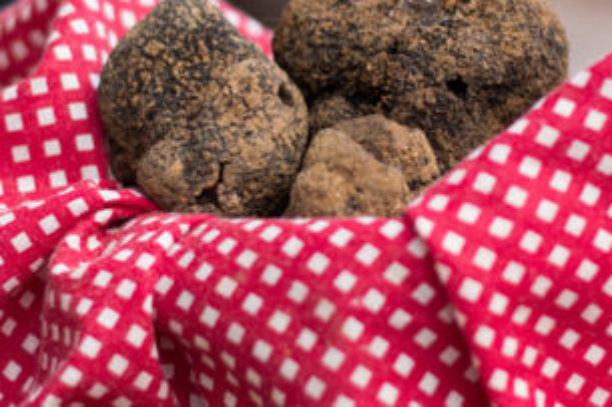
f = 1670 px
the large truffle seen at x=426, y=43 depth (from camera): 36.4 centimetres
viewer distance to the spot at x=360, y=195: 33.8 centimetres
the spot at x=450, y=225 camera depth: 32.2 centimetres
